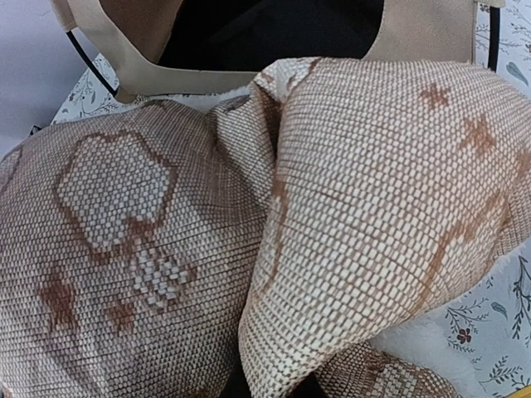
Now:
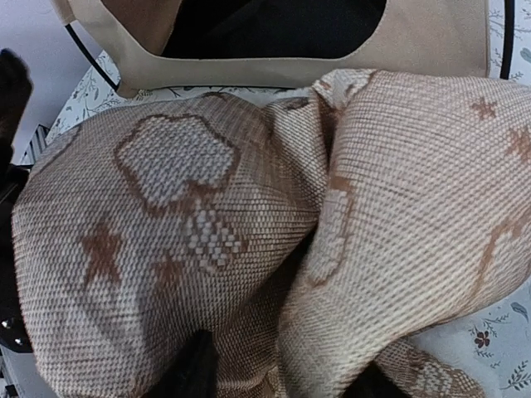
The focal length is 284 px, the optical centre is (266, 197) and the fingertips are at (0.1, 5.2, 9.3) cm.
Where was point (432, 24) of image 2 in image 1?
[421, 42]
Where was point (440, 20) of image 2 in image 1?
[428, 39]
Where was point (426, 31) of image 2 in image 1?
[414, 49]
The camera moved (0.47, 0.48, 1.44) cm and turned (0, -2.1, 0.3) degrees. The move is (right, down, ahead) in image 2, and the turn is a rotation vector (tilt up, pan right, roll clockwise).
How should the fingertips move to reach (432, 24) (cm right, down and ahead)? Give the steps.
In image 1: (421, 42)
Lens distortion: too large to triangulate
Depth by eye: about 12.1 cm
Right of the camera: about 9.4 cm
Down from the camera: about -9.9 cm
From the fingertips = (right, down, depth) - fingertips = (9.4, -9.9, 12.1) - (0.1, 5.2, 9.3) = (9.3, -15.1, 2.8) cm
Would closing now pinch that exact spot? no
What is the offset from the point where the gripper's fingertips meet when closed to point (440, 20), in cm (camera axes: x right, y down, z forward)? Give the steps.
In image 1: (428, 39)
Lens distortion: too large to triangulate
Depth by eye: about 11.7 cm
Right of the camera: about 9.8 cm
Down from the camera: about -10.0 cm
From the fingertips = (right, down, depth) - fingertips = (9.8, -10.0, 11.7) - (0.1, 5.2, 9.3) = (9.7, -15.2, 2.4) cm
Would closing now pinch that exact spot? no
